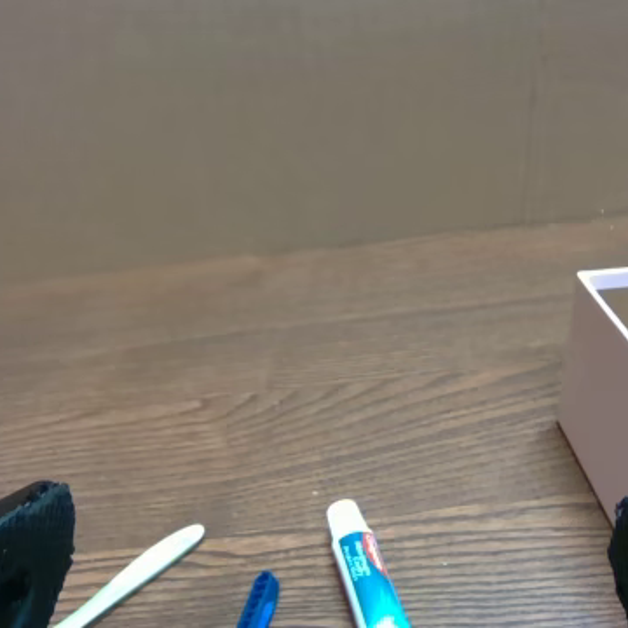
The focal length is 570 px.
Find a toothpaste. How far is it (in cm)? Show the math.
Position in the image: (365, 567)
Edge pixels: (341, 577), (382, 560)
Apparent size = √((382 - 341)² + (577 - 560)²) = 44 px
True size ≈ 1.9 cm
Depth = focal length · true size / apparent size = 570 · 1.9 / 44 = 24.6 cm
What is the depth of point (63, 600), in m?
0.27
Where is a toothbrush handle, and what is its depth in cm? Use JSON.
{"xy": [138, 573], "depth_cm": 27.9}
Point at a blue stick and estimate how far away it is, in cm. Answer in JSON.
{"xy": [260, 600], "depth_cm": 25.3}
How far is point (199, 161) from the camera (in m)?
0.56
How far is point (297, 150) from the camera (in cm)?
56.0
